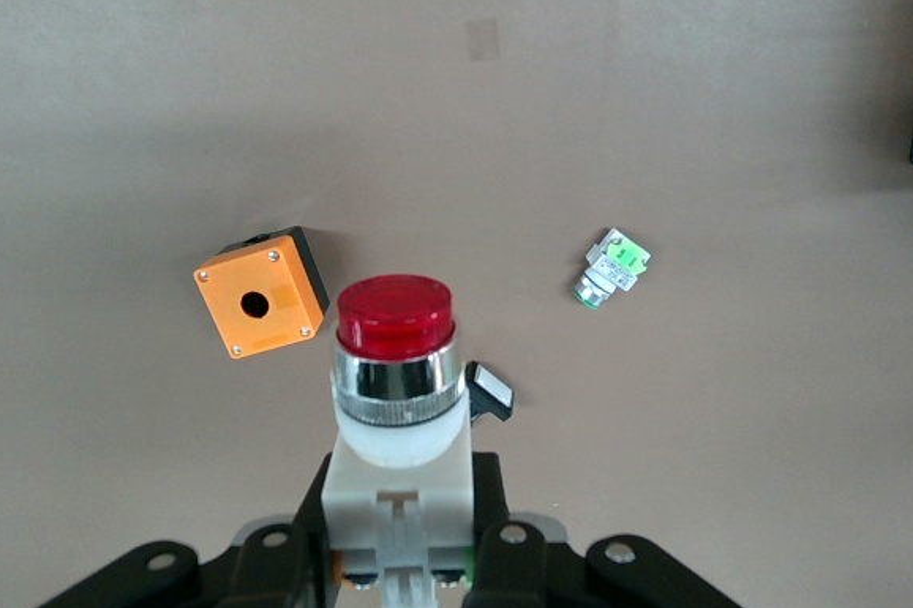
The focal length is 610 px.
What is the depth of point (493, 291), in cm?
52.6
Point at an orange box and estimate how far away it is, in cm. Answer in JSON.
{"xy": [261, 285], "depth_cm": 46.1}
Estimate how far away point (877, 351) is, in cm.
54.1
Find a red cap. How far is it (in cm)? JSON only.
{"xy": [394, 316], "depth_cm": 11.7}
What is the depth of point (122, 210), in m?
0.51
